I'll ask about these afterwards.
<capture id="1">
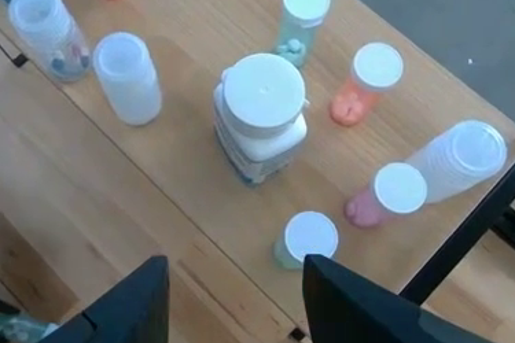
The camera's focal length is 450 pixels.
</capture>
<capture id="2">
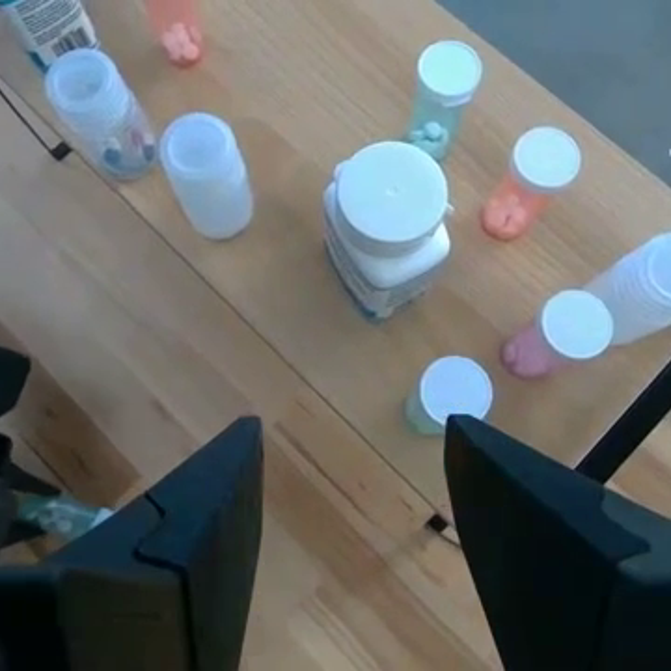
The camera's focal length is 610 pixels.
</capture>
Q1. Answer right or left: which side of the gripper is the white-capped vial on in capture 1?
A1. Left

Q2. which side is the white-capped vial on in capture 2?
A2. Left

